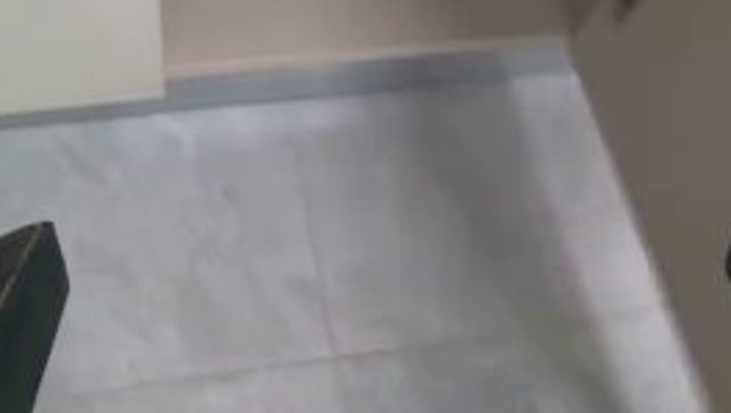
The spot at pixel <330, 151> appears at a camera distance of 87.7 centimetres.
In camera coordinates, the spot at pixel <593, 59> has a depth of 79.1 centimetres.
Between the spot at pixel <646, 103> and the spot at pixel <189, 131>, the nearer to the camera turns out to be the spot at pixel <646, 103>.
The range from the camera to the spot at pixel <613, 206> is 90.6 centimetres.
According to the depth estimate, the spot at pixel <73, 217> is 79.8 centimetres from the camera.
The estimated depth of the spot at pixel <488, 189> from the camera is 89.3 centimetres.
